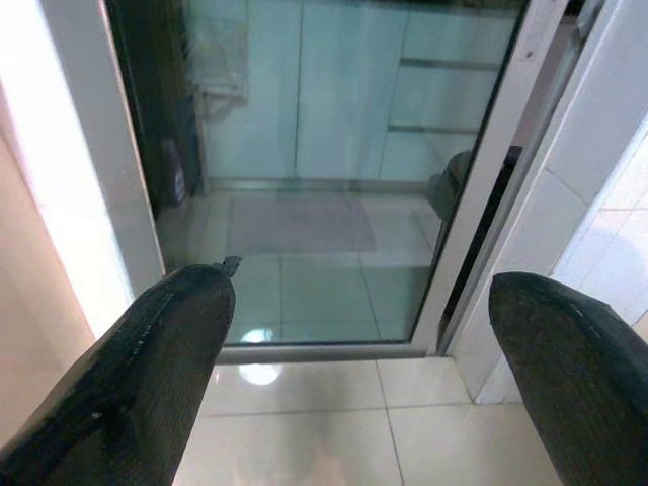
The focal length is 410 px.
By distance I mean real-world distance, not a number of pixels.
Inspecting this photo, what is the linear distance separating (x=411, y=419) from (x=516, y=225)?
480mm

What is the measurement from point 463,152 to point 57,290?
0.67 m

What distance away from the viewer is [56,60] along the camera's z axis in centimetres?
40.8

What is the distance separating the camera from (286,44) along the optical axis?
62.7cm

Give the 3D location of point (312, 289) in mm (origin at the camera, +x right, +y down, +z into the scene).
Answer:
(-29, 106, 923)

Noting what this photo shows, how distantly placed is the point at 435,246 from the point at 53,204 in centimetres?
67.3

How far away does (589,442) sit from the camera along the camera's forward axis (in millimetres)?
67

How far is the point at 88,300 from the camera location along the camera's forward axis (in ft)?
1.98

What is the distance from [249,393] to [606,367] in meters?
0.95

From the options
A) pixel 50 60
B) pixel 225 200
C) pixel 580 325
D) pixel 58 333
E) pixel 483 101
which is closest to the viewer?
pixel 580 325

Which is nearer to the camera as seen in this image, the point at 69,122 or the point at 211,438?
the point at 69,122

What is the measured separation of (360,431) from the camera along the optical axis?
0.89 m

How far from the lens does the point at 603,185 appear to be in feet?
1.97

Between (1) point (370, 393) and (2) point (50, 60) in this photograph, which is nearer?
(2) point (50, 60)

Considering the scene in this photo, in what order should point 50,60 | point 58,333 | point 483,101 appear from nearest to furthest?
1. point 50,60
2. point 58,333
3. point 483,101

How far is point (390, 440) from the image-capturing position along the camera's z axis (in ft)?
2.90

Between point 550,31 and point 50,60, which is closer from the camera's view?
point 50,60

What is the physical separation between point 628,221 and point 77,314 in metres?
0.84

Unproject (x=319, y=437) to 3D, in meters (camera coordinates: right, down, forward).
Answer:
(-0.013, 0.416, 0.874)

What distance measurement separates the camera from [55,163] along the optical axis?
1.544 feet

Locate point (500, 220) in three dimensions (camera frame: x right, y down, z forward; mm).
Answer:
(351, -43, 830)

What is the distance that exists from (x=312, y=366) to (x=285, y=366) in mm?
66

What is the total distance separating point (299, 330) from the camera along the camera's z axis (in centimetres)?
98.9
